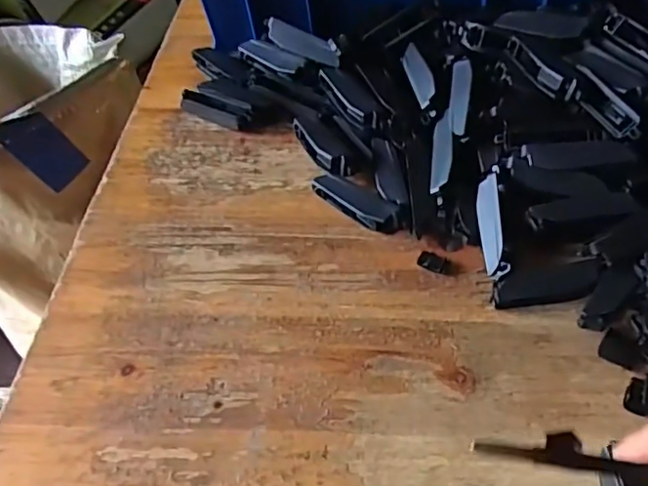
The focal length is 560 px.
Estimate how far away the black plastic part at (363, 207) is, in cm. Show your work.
Edges: (317, 176), (401, 229)
Physical span ≈ 6.9 cm
Span in the image = √((401 - 317)² + (229 - 176)²) = 99 px
Depth = focal length × physical span / span in the image = 560 × 6.9 / 99 = 39.0 cm
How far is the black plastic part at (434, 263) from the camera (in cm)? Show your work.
Edges: (418, 256), (452, 271)
Physical span ≈ 2.4 cm
Span in the image = √((452 - 418)² + (271 - 256)²) = 37 px
Depth = focal length × physical span / span in the image = 560 × 2.4 / 37 = 36.3 cm
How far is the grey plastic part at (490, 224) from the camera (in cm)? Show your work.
Edges: (485, 177), (494, 275)
Physical span ≈ 6.4 cm
Span in the image = √((494 - 485)² + (275 - 177)²) = 98 px
Depth = focal length × physical span / span in the image = 560 × 6.4 / 98 = 36.6 cm
